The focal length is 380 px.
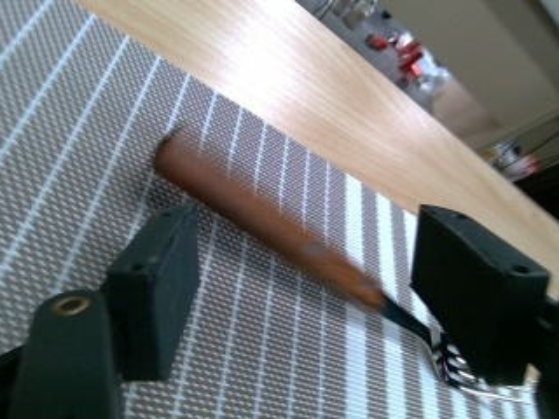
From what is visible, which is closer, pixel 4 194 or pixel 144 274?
pixel 144 274

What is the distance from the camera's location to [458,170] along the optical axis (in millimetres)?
290

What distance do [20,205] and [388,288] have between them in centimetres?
14.9

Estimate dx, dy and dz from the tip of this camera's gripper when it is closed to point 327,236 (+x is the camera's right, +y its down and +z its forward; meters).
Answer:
(0.012, 0.005, 0.054)

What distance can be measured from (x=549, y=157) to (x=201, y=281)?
2.089m

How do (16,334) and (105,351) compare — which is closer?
(105,351)

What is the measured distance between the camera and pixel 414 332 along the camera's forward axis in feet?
0.576

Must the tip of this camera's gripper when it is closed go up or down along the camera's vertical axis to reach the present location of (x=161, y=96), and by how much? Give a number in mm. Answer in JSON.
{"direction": "up", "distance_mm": 49}

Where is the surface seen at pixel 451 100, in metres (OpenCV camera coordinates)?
(0.938, -0.596, 2.070)

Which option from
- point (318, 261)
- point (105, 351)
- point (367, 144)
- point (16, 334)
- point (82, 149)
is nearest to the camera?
point (105, 351)

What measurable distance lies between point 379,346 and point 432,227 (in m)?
0.085

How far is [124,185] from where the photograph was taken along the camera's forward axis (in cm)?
11.8

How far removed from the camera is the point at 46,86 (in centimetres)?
11.5

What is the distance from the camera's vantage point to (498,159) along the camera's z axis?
7.062 ft

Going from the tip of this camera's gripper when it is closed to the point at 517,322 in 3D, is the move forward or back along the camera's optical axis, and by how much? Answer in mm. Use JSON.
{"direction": "back", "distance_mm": 41}

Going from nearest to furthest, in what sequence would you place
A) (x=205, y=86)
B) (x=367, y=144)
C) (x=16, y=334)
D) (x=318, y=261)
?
(x=16, y=334)
(x=318, y=261)
(x=205, y=86)
(x=367, y=144)

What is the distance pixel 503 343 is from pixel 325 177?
11.9cm

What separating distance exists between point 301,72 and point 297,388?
158 mm

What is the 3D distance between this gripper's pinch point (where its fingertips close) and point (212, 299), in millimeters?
38

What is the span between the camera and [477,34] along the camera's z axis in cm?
136.0

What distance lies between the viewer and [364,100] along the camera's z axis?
0.241 meters

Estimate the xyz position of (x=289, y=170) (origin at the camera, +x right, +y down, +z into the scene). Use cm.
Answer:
(0.4, -1.7, 16.8)

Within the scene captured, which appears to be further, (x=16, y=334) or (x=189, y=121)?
(x=189, y=121)

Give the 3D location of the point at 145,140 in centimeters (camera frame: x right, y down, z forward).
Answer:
(-4.6, -2.4, 12.9)

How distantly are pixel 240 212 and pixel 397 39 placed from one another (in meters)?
2.300

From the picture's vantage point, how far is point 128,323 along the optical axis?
0.066 meters

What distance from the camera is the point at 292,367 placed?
0.129m
